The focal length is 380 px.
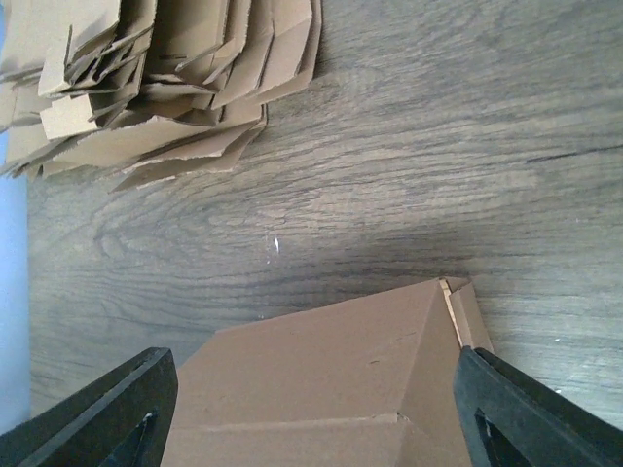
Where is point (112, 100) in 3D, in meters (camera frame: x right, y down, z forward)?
(-0.169, -0.114, 0.323)

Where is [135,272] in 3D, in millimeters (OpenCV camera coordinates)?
(-198, 45, 430)

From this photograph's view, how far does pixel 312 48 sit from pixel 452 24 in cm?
9.9

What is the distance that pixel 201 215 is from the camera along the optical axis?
37.0 centimetres

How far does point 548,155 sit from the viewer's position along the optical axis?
21.0 centimetres

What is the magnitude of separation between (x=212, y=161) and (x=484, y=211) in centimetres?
20.1

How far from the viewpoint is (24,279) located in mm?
603

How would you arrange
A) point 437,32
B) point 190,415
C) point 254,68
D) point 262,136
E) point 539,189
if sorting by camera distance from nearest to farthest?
point 190,415
point 539,189
point 437,32
point 254,68
point 262,136

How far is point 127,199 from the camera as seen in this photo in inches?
17.37

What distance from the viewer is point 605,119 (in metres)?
0.20

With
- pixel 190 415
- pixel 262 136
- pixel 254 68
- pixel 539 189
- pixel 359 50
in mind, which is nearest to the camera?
pixel 190 415

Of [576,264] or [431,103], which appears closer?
[576,264]

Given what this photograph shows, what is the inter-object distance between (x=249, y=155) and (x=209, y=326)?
0.17 metres

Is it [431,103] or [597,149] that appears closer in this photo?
[597,149]

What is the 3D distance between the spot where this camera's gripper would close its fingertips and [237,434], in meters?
0.08

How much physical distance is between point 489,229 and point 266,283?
0.18 m

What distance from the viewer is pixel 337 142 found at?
0.29 meters

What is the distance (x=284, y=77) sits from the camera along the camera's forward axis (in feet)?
0.91

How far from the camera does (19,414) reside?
599 mm

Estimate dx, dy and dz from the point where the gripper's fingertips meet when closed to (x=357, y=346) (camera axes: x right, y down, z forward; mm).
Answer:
(21, 18, 80)

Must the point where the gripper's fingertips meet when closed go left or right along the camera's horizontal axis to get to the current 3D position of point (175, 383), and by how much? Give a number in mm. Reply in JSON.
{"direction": "left", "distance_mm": 35}

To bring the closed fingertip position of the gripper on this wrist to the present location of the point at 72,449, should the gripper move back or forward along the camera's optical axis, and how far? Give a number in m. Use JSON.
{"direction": "back", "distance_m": 0.040}

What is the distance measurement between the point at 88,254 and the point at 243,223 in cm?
27.8

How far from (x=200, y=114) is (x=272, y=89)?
0.292 feet

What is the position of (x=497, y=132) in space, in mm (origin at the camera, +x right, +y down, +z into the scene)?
(112, -60, 225)

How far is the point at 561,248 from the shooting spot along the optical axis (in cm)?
20.7

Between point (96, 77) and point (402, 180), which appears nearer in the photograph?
point (402, 180)
